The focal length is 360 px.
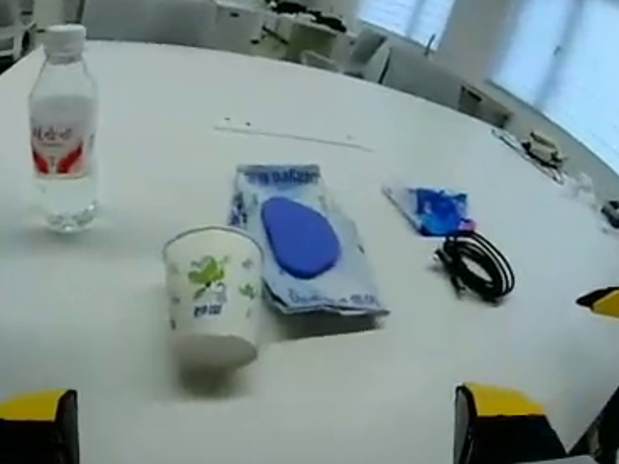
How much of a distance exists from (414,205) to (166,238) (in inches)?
12.46

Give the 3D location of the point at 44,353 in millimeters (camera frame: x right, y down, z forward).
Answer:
(-173, 82, 178)

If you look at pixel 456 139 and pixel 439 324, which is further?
pixel 456 139

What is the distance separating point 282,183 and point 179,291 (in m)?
0.228

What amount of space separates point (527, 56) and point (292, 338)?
291.3 cm

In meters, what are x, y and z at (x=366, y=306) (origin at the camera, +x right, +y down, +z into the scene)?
(0.050, 0.063, 0.300)

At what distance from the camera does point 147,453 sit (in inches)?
6.36

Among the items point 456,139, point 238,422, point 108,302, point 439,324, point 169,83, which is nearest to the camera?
point 238,422

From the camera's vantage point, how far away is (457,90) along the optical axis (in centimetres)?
164.7

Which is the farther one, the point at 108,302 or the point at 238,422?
the point at 108,302

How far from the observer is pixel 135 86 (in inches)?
22.28

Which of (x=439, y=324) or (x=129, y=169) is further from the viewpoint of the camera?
(x=129, y=169)

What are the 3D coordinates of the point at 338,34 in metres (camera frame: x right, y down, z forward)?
(0.321, -1.886, 3.049)

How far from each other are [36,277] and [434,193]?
500mm

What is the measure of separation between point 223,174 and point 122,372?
0.900 feet

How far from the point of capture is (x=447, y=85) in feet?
5.355

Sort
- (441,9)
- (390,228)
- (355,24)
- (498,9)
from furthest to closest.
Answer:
(355,24), (441,9), (498,9), (390,228)

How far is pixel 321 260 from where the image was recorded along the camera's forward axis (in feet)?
1.084

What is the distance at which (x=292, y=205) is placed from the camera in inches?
15.18

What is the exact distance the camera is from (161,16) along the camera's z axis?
3.015ft

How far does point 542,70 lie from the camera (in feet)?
6.698

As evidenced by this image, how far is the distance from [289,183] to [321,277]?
0.138 meters

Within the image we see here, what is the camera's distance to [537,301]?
1.432 feet
